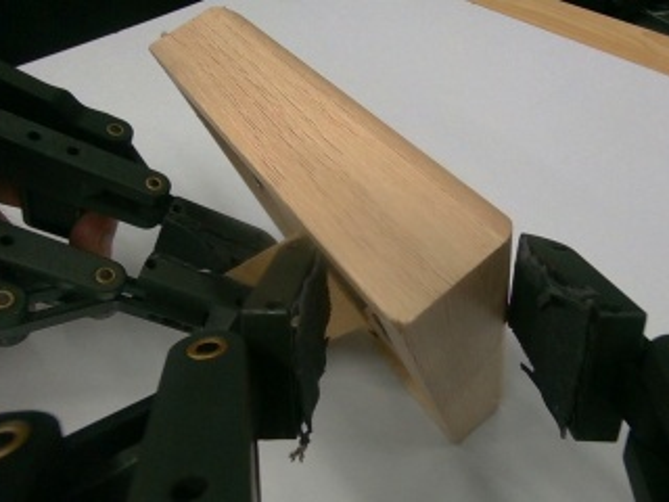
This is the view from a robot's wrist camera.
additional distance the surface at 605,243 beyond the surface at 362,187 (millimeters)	133
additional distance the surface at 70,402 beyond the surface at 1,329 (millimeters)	85
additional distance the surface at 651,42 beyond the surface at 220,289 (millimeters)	219
